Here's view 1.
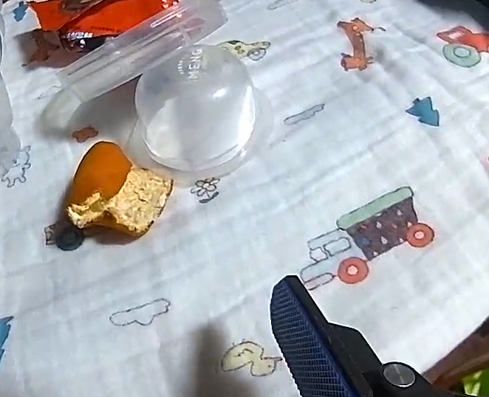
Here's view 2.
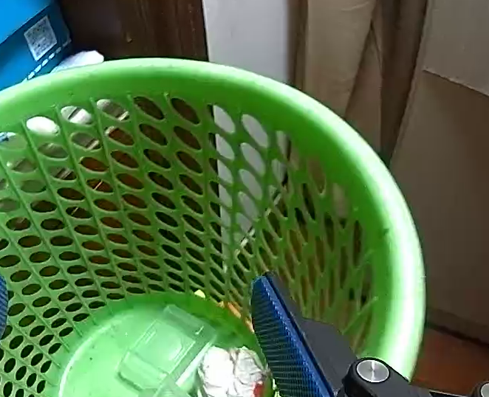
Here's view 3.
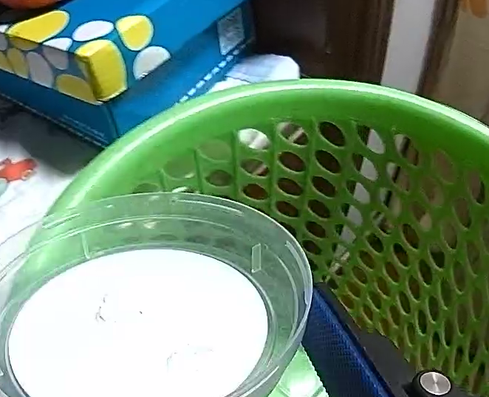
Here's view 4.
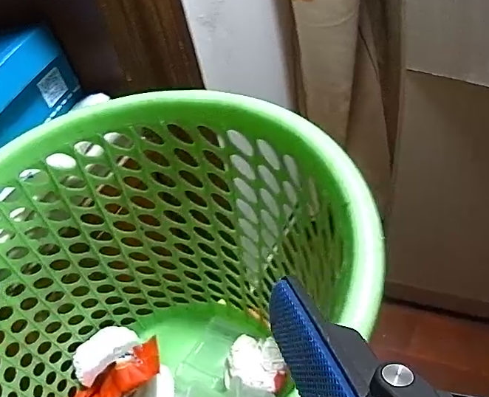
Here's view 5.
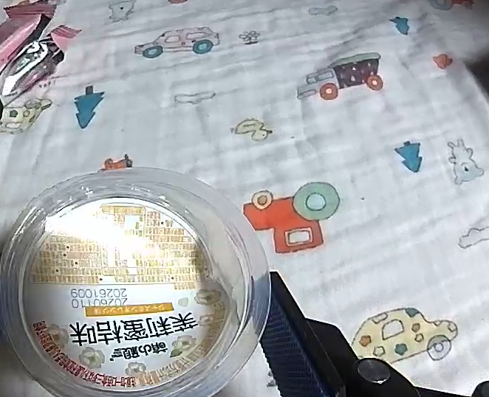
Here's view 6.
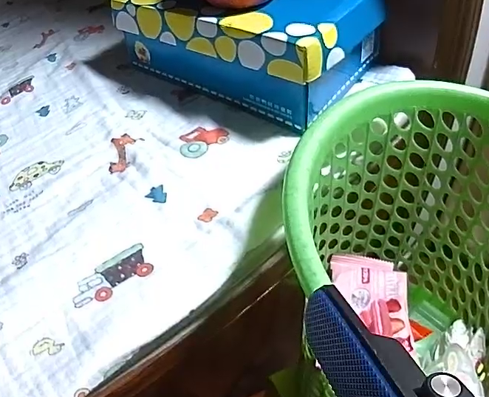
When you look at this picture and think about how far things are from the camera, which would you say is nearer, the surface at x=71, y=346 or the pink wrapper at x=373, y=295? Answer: The surface at x=71, y=346.
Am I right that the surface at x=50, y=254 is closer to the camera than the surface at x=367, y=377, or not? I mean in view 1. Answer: Nope.
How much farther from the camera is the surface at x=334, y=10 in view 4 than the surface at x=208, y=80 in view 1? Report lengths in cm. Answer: 38.2 centimeters.
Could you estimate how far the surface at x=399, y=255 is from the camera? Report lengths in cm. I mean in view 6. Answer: 45.0 centimeters.
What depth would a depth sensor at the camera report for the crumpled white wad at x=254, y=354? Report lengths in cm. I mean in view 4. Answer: 36.3 centimeters.
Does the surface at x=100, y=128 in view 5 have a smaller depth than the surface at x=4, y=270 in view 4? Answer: Yep.
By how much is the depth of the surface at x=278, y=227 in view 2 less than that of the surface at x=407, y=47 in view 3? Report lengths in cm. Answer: 25.5 centimeters.
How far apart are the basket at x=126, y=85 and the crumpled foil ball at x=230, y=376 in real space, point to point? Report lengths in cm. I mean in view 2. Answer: 22.0 centimeters.
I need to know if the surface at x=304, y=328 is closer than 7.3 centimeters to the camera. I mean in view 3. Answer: Nope.
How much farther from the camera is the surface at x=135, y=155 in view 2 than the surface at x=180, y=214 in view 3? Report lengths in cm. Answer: 15.2 centimeters.
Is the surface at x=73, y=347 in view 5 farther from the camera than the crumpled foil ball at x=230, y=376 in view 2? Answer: Nope.
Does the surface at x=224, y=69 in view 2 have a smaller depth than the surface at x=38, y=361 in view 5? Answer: Nope.
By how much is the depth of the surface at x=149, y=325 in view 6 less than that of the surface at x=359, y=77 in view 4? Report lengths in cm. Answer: 49.7 centimeters.
